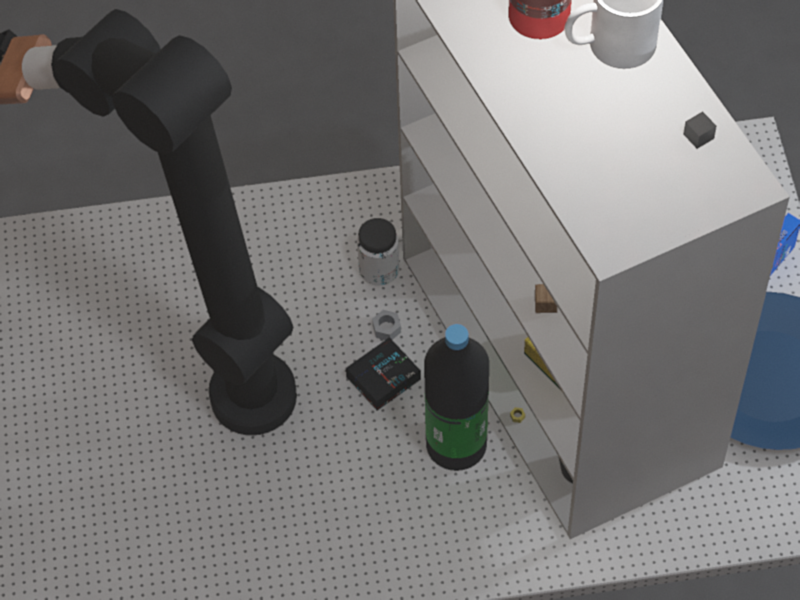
Who's closer to the camera, the mug located at (619, 31) or the jar located at (378, 251)?
mug

Who's closer to the camera, the block located at (544, 300) or point (226, 162)?
block located at (544, 300)

Who's closer to the camera, the box located at (383, 373) or point (769, 212)?
point (769, 212)

Who's closer to the camera, point (54, 51) or point (237, 22)?
point (54, 51)

Estimate how far from the lens point (285, 417) is. Use feet. Number only.
9.8

